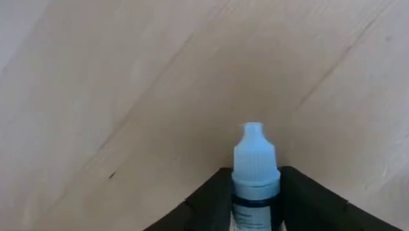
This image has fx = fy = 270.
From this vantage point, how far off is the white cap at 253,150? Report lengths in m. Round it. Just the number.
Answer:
0.09
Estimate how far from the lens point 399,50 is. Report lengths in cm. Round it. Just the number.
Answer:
10
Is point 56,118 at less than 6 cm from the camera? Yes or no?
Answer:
no
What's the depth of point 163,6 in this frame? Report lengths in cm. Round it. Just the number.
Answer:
10
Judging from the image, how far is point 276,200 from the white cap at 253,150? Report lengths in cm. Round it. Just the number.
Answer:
2
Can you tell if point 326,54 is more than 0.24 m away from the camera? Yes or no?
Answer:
no
